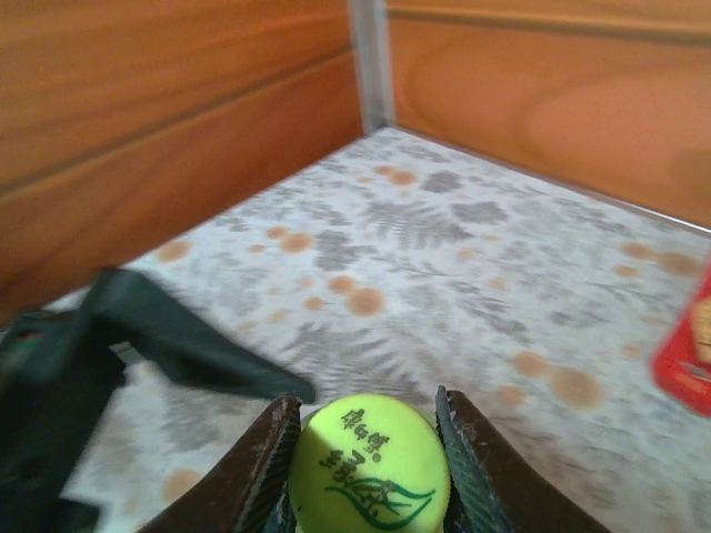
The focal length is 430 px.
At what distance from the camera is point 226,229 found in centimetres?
61.1

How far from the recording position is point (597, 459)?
12.47 inches

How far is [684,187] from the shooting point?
505 millimetres

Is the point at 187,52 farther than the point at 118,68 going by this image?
Yes

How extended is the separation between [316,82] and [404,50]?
159 mm

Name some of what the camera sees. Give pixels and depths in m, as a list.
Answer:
- green cap (369, 460): 0.070 m

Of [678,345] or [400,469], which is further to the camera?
[678,345]

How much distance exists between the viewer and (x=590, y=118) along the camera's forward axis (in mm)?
548

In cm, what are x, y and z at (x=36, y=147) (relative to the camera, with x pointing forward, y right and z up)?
(51.2, -38.5, 14.8)

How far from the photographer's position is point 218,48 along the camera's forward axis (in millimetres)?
601

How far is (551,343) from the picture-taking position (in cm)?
39.7

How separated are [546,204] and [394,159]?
0.249m

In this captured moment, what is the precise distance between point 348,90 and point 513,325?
1.824 feet

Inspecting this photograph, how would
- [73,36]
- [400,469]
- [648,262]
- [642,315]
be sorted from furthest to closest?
1. [73,36]
2. [648,262]
3. [642,315]
4. [400,469]

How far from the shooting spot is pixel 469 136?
2.337 ft

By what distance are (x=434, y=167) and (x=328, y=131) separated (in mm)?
240

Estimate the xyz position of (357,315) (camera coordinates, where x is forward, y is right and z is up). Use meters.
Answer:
(0.455, 0.000, -0.047)

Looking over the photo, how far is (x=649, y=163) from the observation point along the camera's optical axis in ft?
1.712
